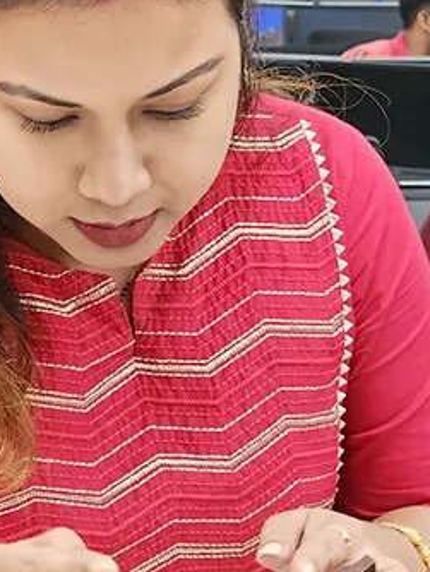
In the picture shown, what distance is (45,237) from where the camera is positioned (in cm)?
104

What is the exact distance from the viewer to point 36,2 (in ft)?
2.82

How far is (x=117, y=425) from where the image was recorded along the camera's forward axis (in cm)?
101

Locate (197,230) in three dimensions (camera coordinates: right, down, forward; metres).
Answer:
(-0.01, -0.04, 1.07)

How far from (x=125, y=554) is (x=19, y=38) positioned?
1.17ft

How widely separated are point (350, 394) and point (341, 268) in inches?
3.8

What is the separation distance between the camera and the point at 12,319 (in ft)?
3.28

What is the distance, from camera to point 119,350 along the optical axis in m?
1.02

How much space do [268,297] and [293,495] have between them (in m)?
0.14

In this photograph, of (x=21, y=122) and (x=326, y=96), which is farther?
(x=326, y=96)

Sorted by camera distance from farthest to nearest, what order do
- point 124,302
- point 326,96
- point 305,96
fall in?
1. point 326,96
2. point 305,96
3. point 124,302

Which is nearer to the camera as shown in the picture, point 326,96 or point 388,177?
point 388,177

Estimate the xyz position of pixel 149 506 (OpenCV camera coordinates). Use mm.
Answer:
(-44, 149, 1005)

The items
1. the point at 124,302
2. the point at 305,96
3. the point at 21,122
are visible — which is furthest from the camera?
the point at 305,96

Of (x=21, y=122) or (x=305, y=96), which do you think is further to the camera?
(x=305, y=96)

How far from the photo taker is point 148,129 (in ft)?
2.91

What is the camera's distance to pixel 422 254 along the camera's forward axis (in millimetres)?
1148

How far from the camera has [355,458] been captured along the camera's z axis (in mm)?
1119

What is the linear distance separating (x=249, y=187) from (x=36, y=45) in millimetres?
278

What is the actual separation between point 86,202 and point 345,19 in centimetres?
582

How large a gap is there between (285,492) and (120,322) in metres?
0.17

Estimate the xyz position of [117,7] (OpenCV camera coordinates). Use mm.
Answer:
(-56, -161, 852)

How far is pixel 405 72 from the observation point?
355 cm
